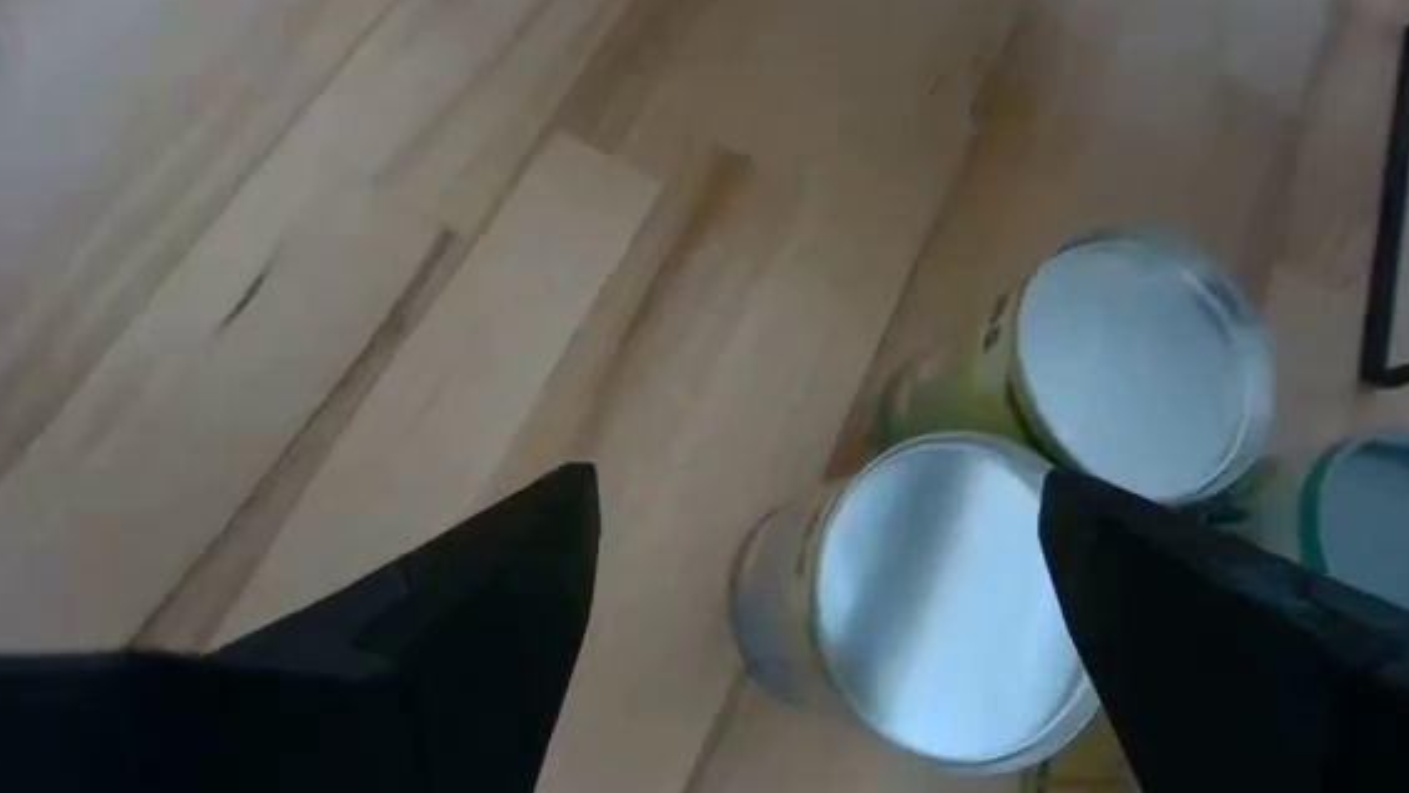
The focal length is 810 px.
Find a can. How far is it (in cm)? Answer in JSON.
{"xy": [899, 627], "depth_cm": 16.0}
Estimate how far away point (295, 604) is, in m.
0.224
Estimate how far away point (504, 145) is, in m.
0.277
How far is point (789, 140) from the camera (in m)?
0.301
